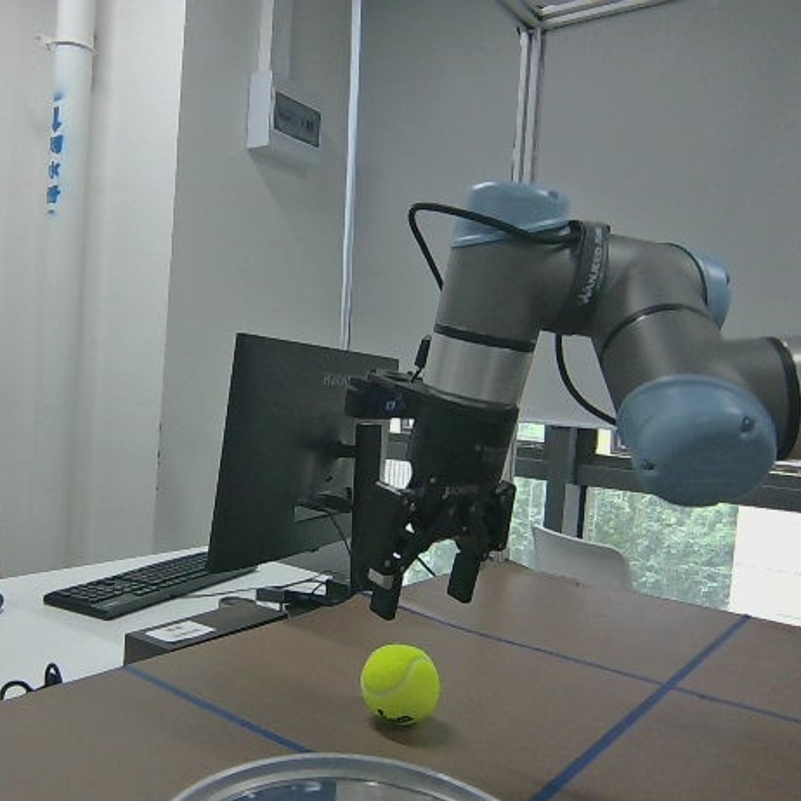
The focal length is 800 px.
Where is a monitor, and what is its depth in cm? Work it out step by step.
Position in the image: (288, 467)
Opposite edges: (287, 556), (317, 346)
Apparent size = √((317 − 287)² + (556 − 346)²) = 212 px
True size ≈ 31.7 cm
Depth = focal length × true size / apparent size = 800 × 31.7 / 212 = 119.6 cm
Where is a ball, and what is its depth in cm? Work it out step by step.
Position in the image: (401, 683)
Opposite edges: (361, 683), (439, 683)
Apparent size = 439 − 361 = 78 px
True size ≈ 6.7 cm
Depth = focal length × true size / apparent size = 800 × 6.7 / 78 = 68.7 cm
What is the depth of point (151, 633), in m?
1.007
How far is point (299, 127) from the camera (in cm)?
273.2
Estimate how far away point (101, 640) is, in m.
1.151
